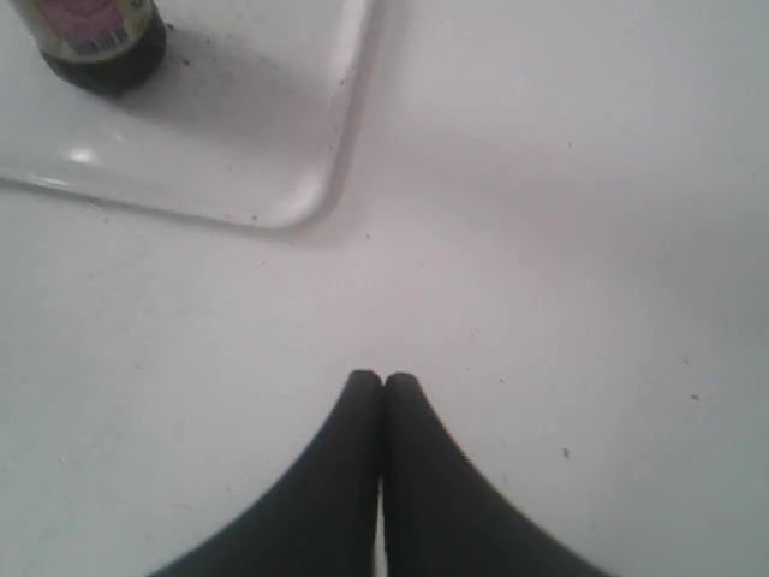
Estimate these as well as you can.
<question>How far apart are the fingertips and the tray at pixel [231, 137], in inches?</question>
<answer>10.1</answer>
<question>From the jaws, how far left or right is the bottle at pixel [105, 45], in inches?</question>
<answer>left 5.3</answer>
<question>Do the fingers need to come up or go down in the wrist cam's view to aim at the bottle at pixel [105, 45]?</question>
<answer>up</answer>
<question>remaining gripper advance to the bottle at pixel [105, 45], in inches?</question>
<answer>8.5</answer>
